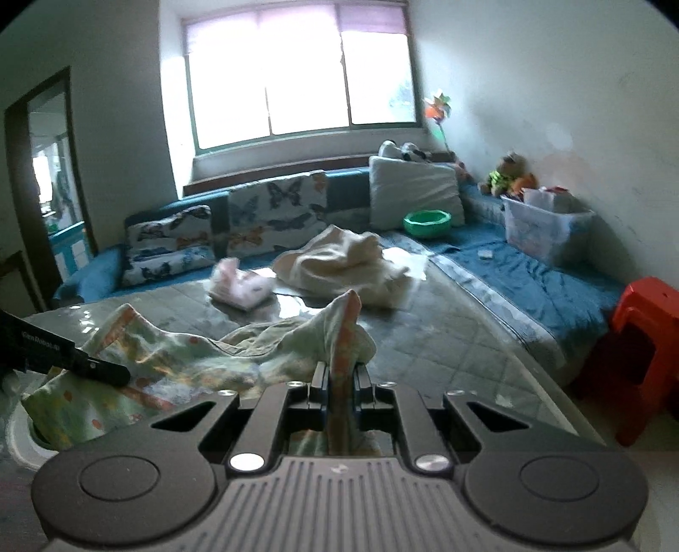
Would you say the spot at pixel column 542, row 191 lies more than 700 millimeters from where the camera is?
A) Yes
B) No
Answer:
A
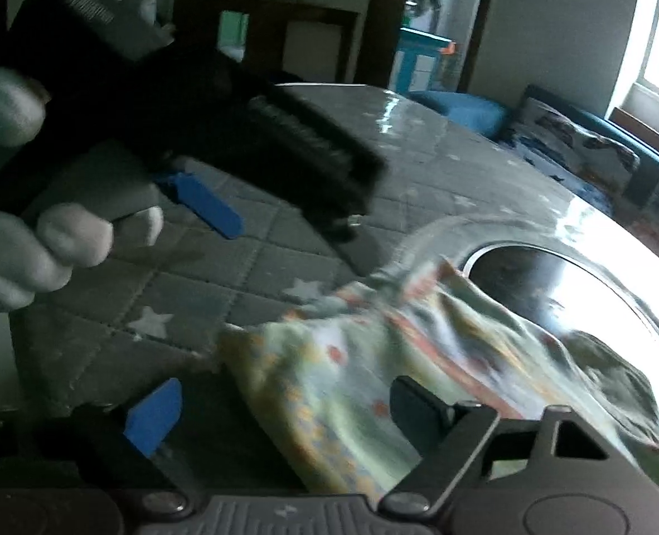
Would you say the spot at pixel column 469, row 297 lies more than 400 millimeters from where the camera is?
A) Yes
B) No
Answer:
B
